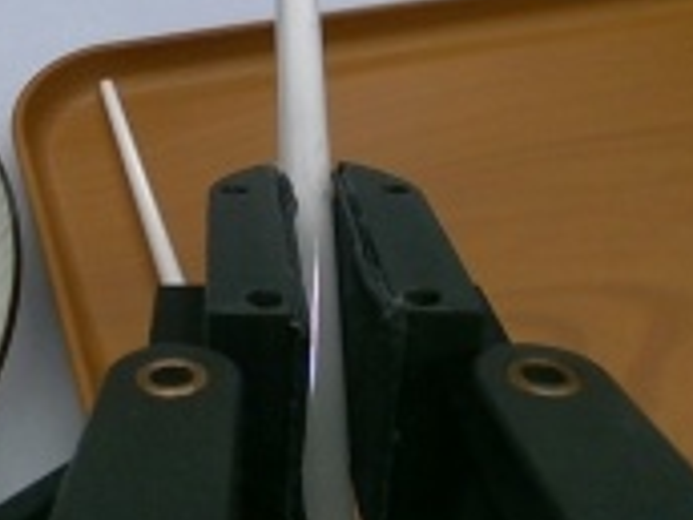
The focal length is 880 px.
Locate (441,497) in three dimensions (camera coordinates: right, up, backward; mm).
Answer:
(8, -21, -82)

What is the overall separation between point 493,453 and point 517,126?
0.215 m

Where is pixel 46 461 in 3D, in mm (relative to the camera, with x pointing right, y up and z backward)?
(-63, -42, -180)

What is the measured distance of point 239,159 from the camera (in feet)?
0.797

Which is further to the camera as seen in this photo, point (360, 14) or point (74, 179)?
point (360, 14)

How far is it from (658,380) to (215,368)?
0.175 meters

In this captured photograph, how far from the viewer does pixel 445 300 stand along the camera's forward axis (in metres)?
0.079

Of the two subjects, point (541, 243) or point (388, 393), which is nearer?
point (388, 393)

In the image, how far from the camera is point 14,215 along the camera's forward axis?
18.0cm

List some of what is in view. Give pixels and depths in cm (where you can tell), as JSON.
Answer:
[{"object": "slim white chopstick", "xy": [296, 10]}, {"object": "brown wooden tray", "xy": [674, 207], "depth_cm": 26.4}]

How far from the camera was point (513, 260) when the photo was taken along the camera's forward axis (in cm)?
23.8

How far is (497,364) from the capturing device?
7.4cm

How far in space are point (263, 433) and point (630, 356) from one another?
0.542 feet

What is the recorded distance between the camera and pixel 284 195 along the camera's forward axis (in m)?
0.099

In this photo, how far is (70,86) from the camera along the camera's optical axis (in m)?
0.242

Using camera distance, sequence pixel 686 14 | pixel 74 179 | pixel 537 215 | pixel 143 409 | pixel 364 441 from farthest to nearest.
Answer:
pixel 686 14 > pixel 537 215 > pixel 74 179 > pixel 364 441 > pixel 143 409

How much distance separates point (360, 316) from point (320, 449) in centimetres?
1.4

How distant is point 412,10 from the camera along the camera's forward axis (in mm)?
290
